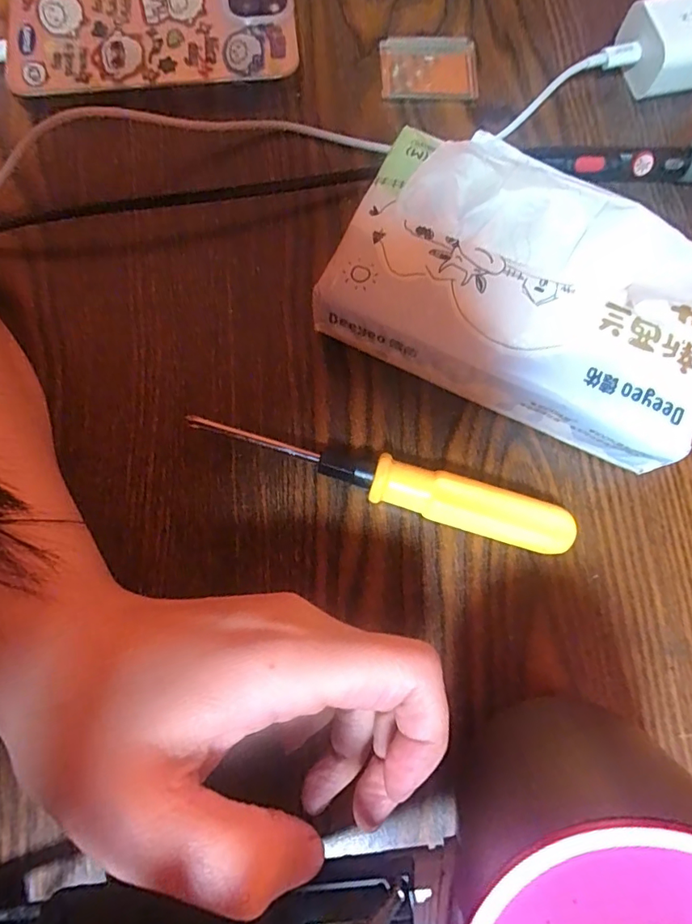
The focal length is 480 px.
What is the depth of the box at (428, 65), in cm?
24.1
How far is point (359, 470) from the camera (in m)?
0.186
